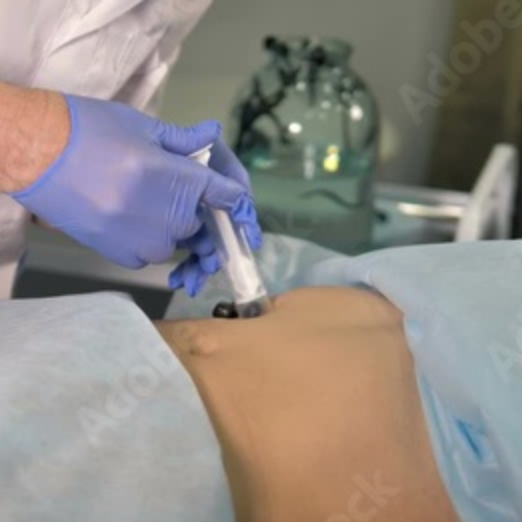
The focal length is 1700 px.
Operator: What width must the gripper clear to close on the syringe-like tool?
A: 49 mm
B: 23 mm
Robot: B: 23 mm
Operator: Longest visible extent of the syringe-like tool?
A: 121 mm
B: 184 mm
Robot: A: 121 mm
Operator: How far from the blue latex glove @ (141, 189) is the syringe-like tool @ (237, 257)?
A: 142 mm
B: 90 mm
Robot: B: 90 mm
